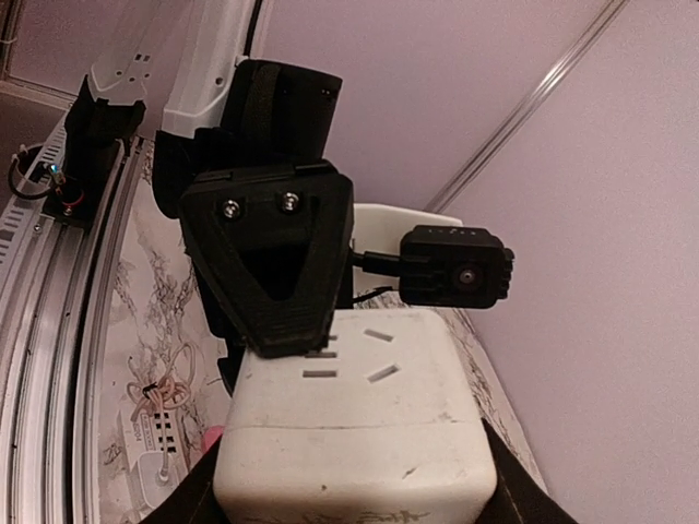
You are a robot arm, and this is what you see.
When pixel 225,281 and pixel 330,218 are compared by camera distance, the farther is pixel 330,218.
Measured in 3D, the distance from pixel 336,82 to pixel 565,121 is 0.76 m.
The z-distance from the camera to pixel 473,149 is 0.88 m.
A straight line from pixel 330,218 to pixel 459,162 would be 0.87 m long.
